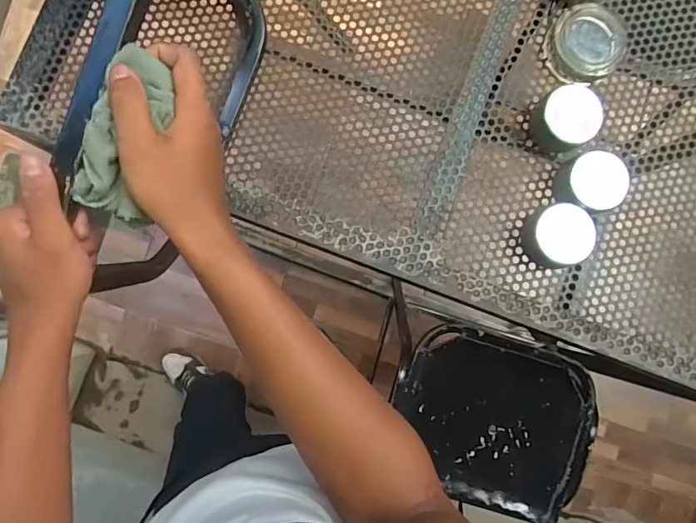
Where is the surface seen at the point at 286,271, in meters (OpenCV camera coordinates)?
(-0.177, 0.028, 1.372)

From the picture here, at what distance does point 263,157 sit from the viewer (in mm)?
648

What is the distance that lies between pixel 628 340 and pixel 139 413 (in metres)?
1.227

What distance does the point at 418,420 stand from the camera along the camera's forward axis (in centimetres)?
90.0

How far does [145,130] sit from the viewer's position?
0.300m

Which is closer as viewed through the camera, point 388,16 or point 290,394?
point 290,394

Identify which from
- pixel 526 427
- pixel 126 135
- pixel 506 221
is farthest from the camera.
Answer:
pixel 526 427

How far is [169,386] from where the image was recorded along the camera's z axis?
1305mm

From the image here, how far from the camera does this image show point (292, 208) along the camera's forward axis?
63.9cm

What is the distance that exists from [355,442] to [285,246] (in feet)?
3.425

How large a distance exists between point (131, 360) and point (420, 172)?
106.7cm

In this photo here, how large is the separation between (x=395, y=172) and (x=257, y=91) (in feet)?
0.722

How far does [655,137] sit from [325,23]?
0.485 metres

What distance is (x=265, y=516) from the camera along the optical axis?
1.208ft

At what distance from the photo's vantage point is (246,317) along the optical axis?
32.1 cm

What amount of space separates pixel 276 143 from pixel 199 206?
1.190 ft

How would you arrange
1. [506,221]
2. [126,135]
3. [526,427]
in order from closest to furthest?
[126,135]
[506,221]
[526,427]

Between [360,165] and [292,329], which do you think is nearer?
[292,329]

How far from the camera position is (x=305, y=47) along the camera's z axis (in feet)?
2.168

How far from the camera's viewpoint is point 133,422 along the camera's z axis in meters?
1.327

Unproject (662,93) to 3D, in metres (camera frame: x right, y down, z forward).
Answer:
(0.445, -0.237, 0.671)

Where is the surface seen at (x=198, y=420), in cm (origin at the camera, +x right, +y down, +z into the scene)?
(-36.7, 39.1, 116.4)

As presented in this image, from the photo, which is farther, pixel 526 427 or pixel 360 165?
pixel 526 427
